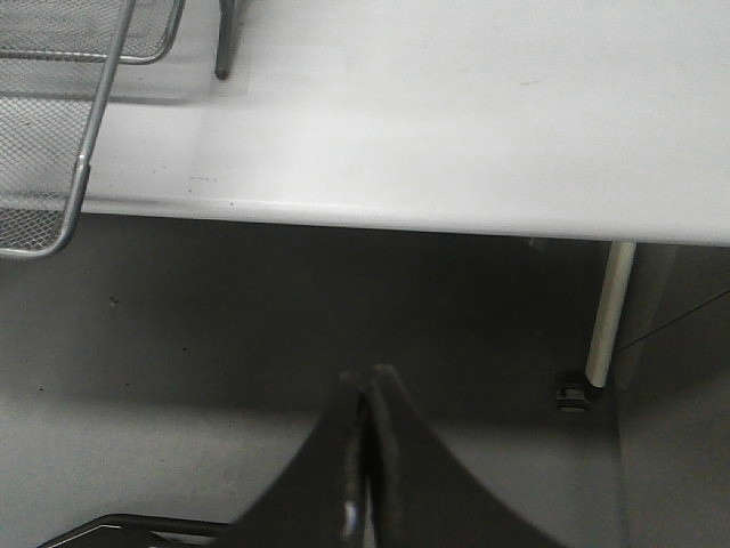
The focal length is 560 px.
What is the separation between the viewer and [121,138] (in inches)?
16.80

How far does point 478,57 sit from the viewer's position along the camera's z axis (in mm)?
456

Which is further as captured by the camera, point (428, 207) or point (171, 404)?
point (171, 404)

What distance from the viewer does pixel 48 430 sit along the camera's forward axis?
3.455 feet

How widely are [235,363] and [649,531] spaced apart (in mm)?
741

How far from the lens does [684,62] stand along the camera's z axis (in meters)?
0.455

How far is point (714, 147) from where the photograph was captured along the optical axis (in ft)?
1.390

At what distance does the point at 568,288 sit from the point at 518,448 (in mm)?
331

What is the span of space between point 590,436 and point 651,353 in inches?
11.07

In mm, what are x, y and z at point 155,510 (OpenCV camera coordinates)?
(-362, 439, 996)

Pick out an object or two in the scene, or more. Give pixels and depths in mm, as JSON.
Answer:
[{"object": "table", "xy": [456, 127], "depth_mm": 431}]

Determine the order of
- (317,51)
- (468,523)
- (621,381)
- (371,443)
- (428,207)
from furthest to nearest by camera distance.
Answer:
1. (621,381)
2. (317,51)
3. (428,207)
4. (371,443)
5. (468,523)

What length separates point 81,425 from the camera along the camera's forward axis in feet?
3.466

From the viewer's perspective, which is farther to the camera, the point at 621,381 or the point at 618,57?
the point at 621,381

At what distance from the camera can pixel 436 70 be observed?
0.452 m

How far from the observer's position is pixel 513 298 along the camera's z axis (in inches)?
44.30

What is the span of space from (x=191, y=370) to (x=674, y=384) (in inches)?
32.24

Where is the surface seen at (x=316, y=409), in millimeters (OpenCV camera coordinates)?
(-85, 279, 1061)
